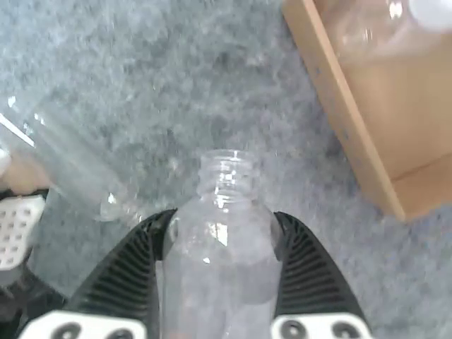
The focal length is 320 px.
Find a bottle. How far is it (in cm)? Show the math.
Position in the image: (214, 279)
Endpoints: (164, 243), (280, 245)
Apparent size = sqrt((280 - 164)^2 + (245 - 243)^2) = 116 px
Real size ≈ 4.2 cm
Distance from the camera = focal length * real size / apparent size = 320 * 4.2 / 116 = 11.6 cm
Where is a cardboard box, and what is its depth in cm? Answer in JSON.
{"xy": [388, 109], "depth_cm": 23.5}
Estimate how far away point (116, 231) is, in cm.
24.8
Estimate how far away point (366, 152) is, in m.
0.192
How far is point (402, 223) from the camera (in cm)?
25.5
